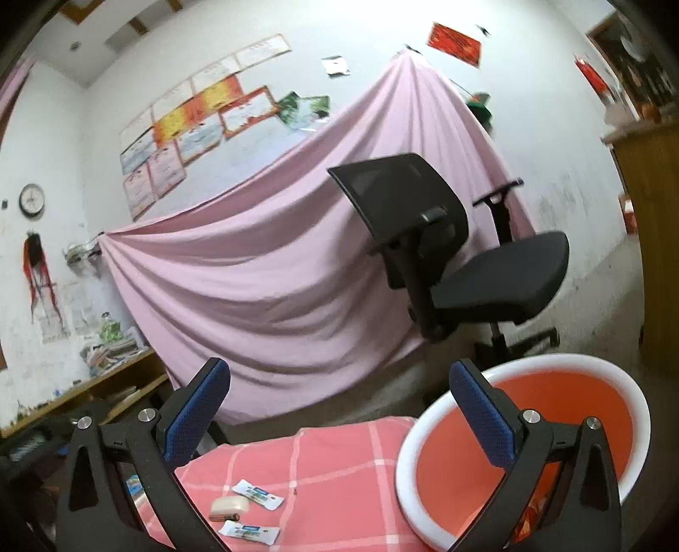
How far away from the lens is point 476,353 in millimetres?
1033

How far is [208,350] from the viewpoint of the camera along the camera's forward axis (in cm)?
99.0

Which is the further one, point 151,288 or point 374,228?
point 151,288

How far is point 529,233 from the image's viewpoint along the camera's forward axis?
0.881m

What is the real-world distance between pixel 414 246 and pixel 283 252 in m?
0.600

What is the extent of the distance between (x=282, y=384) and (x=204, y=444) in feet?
2.420

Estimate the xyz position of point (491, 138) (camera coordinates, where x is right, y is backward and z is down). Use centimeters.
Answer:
(75.3, -96.7, -70.7)

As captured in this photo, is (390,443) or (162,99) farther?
(162,99)

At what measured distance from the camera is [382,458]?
0.773ft

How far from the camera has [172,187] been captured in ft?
3.349

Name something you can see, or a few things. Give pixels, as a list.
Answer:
- black office chair [467, 271]

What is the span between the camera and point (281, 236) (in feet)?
3.272

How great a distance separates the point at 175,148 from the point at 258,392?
1238 mm

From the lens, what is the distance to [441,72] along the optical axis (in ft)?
2.928

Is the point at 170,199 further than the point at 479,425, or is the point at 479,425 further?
the point at 170,199

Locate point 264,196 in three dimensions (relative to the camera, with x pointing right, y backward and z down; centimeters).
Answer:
(-29.1, -98.5, -34.9)

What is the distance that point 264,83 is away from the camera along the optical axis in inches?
38.21

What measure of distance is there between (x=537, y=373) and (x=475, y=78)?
58.55 inches
